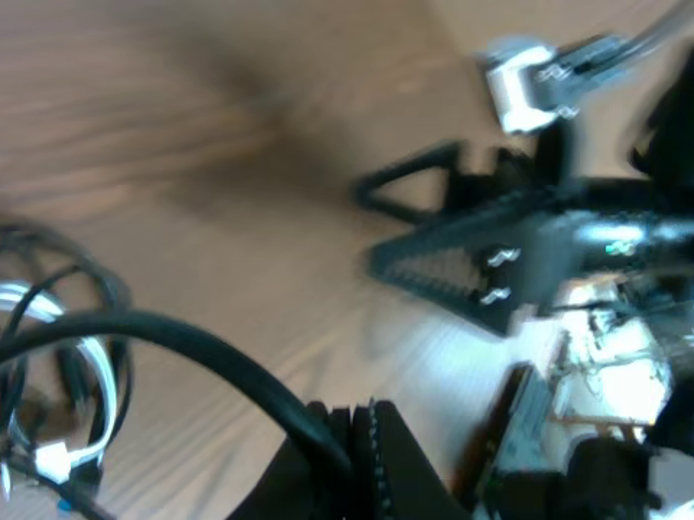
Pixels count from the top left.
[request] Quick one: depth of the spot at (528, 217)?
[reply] About 20.2 centimetres
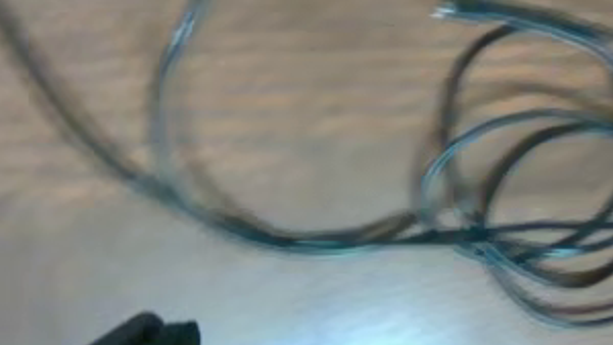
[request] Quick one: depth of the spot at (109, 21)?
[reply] About 36.9 centimetres
